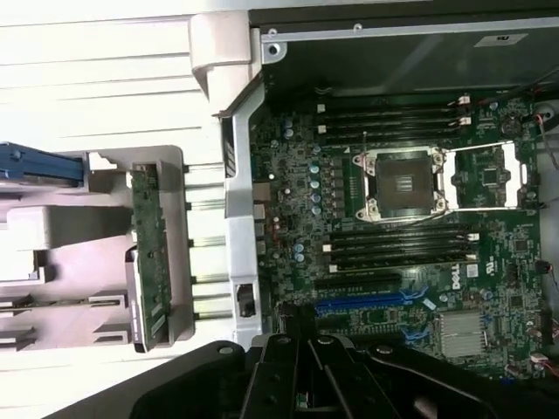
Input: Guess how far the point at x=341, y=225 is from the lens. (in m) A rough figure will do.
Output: About 0.35 m
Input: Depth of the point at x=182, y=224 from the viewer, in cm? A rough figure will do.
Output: About 36 cm
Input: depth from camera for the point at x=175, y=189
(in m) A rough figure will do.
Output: About 0.36 m
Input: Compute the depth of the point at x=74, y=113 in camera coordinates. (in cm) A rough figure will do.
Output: About 36 cm
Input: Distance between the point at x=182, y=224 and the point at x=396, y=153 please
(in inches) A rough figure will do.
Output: About 9 in
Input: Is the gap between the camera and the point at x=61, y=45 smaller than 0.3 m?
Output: No
